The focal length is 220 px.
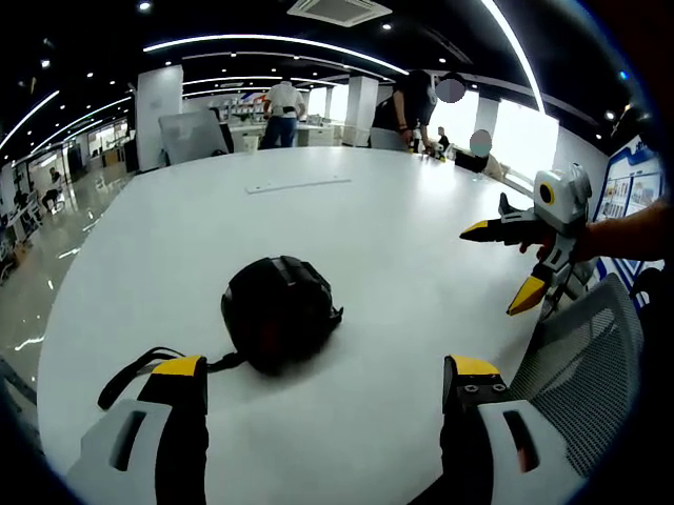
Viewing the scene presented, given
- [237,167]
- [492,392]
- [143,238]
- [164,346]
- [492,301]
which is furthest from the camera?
[237,167]

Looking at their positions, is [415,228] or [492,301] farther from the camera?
[415,228]

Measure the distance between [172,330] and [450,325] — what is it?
0.321 m

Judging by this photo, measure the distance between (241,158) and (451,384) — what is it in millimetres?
1033

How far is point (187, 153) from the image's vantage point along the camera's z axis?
0.891m

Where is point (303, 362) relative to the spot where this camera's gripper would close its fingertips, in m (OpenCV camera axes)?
(-0.030, 0.039, 0.072)

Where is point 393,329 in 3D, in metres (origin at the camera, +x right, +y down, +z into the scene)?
(0.065, 0.079, 0.225)

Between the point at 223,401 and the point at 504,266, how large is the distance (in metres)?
0.498

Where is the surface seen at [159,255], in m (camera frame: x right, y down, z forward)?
(-0.288, -0.003, 0.288)

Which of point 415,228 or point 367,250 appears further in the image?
point 415,228

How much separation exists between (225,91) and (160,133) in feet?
18.953

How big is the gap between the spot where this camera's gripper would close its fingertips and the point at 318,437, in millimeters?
87

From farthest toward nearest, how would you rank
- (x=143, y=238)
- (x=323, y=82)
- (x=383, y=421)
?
(x=323, y=82)
(x=143, y=238)
(x=383, y=421)

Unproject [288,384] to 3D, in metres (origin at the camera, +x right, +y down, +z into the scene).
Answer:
(-0.039, 0.111, 0.168)

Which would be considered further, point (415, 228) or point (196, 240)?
point (415, 228)

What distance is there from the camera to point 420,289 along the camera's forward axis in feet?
0.914

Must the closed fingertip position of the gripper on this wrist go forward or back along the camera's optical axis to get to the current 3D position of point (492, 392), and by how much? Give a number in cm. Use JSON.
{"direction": "back", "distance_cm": 5.4}

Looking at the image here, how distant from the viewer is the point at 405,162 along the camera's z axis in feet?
3.637

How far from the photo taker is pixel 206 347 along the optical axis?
0.594 feet

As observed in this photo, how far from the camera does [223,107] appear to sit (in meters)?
4.166

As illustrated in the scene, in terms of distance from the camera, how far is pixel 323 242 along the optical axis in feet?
1.156

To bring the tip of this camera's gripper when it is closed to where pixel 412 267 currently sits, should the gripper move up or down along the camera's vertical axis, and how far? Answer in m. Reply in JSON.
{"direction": "up", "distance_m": 0.042}

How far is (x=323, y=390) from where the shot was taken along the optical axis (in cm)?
16.7

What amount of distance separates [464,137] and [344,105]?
3.374 meters

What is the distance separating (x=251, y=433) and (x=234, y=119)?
5.353 meters

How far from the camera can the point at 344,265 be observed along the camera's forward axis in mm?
308

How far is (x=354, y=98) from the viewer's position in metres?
4.773
